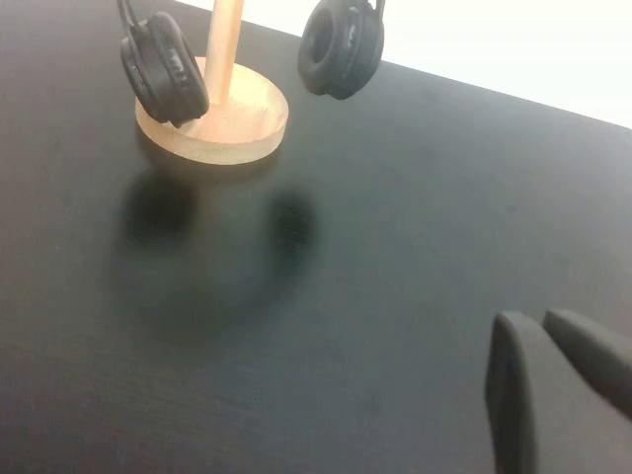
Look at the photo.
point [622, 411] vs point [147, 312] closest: point [622, 411]
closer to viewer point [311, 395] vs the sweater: not in frame
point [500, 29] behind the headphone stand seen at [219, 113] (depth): 18.2 centimeters
